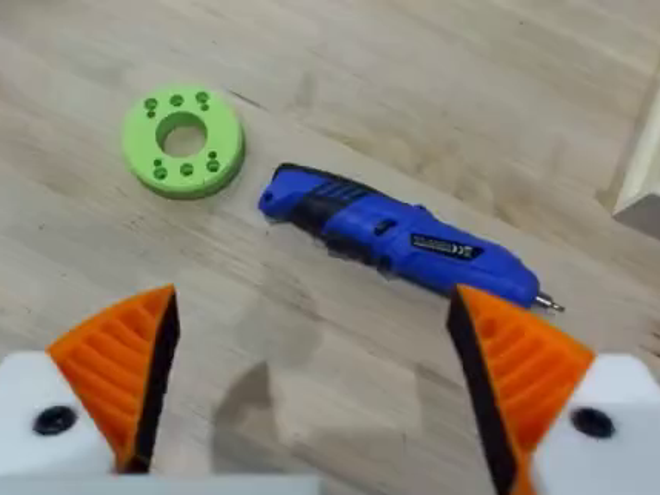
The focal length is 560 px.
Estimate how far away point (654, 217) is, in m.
0.419
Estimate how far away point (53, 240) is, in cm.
41.3
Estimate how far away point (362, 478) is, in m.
0.383
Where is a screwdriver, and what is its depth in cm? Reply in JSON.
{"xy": [396, 245], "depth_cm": 38.6}
